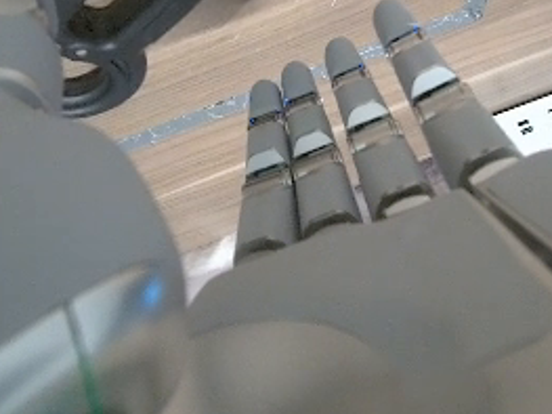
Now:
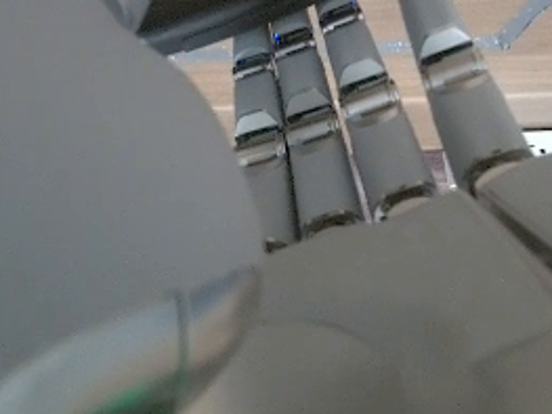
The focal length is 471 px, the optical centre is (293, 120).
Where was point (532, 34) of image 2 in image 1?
out of view
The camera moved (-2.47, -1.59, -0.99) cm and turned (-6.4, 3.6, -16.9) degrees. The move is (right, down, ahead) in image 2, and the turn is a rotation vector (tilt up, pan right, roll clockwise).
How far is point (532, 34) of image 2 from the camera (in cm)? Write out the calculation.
Match in image 1: out of view, so can't triangulate
Estimated depth ≈ 31.7 cm
